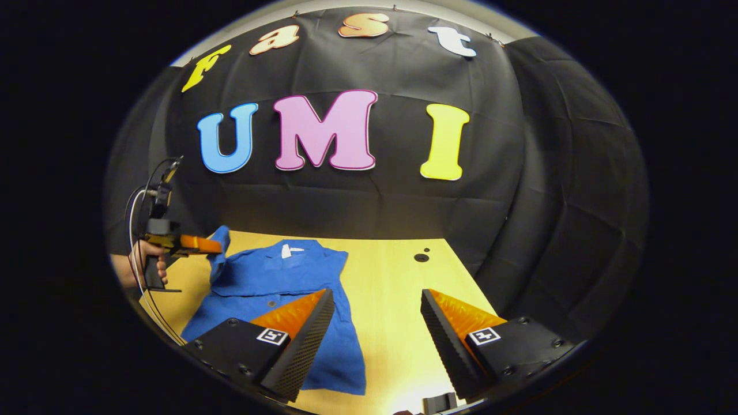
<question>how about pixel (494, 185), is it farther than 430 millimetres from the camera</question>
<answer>Yes.</answer>
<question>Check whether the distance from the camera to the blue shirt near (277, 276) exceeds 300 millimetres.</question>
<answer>Yes.</answer>
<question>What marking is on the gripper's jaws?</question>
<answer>Black-and-white square tags</answer>
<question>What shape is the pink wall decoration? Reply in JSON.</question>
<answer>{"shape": "letter M"}</answer>
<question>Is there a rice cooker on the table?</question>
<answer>No, there isn't one.</answer>
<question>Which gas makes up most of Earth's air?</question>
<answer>Nitrogen</answer>
